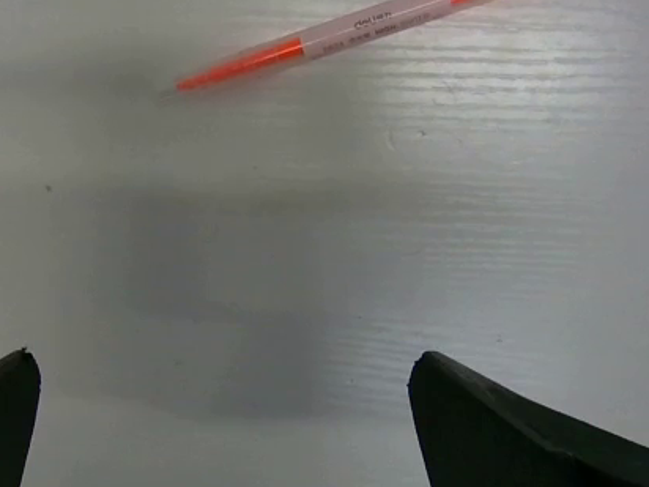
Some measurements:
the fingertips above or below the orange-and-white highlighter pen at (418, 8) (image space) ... below
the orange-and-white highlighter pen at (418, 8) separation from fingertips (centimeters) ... 13
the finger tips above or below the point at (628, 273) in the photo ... below
